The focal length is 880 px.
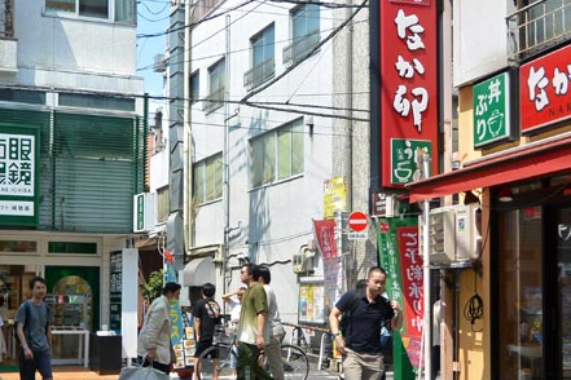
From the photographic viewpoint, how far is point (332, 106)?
22.7m

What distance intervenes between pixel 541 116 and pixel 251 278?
5080 millimetres

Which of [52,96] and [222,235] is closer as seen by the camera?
[52,96]

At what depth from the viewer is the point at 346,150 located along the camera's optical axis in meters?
22.4

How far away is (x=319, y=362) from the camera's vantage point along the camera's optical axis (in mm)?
19721

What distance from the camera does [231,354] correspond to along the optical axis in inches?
624

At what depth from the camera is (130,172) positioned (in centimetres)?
1843

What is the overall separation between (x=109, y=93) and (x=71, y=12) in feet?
6.63

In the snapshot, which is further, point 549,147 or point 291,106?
point 291,106

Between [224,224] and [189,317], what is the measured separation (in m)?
9.50

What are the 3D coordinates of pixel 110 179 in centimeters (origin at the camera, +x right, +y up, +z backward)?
(-368, 24, -1821)

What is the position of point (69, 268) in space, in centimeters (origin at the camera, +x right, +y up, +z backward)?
(-464, -167, -1840)

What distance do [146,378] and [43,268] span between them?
25.4ft

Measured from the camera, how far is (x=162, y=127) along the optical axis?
3908 centimetres

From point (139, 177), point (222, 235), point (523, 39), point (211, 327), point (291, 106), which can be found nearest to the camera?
point (523, 39)

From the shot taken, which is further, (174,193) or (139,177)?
(174,193)

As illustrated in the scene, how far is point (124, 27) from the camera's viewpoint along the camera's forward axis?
19492 mm

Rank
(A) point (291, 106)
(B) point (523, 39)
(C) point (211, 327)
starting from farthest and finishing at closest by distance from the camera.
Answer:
1. (A) point (291, 106)
2. (C) point (211, 327)
3. (B) point (523, 39)

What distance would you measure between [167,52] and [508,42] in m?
26.0

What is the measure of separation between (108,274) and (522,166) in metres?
12.2

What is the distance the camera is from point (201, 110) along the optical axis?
3167 cm

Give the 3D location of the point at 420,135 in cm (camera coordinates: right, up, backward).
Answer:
(160, 65, -1082)

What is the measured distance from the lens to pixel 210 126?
30.9 meters
